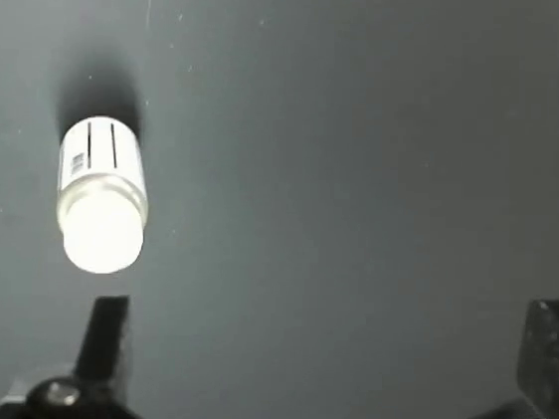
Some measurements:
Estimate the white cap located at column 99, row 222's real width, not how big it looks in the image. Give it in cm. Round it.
4 cm

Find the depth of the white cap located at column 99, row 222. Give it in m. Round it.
0.38 m

